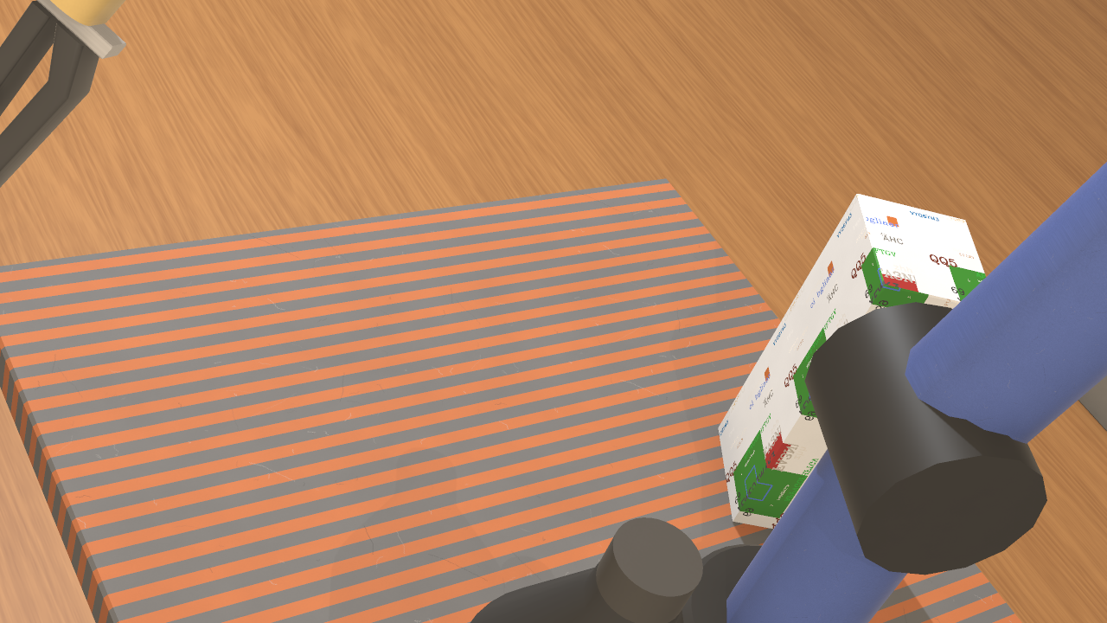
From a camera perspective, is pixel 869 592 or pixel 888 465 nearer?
pixel 888 465

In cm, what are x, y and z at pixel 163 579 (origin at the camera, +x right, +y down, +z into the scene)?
(-20.0, 13.7, 77.3)

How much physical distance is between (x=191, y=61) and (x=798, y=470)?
64.10 inches

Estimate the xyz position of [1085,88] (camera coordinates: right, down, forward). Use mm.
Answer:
(1133, -474, 3208)

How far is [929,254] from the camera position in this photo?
83.2cm

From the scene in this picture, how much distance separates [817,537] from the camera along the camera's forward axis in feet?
2.47

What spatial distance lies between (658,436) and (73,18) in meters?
0.54

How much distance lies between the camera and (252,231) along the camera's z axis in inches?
81.43

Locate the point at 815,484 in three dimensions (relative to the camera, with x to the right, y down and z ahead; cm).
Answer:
(13.2, 8.6, 75.5)

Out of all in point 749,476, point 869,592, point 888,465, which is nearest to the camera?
point 888,465

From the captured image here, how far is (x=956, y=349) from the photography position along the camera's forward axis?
681mm

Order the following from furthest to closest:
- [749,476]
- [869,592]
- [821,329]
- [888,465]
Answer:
1. [749,476]
2. [821,329]
3. [869,592]
4. [888,465]

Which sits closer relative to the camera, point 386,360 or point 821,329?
point 821,329

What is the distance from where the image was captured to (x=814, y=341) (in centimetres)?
86.9

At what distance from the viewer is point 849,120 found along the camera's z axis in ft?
9.18

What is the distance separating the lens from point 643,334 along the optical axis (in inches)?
40.60

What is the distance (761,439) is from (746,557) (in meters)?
0.08

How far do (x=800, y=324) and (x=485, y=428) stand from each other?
0.657ft

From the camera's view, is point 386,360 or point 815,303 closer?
point 815,303

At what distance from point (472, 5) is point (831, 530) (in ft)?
6.71

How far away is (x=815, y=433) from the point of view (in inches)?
34.53

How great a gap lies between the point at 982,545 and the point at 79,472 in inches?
18.31

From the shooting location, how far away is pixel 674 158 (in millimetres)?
2522
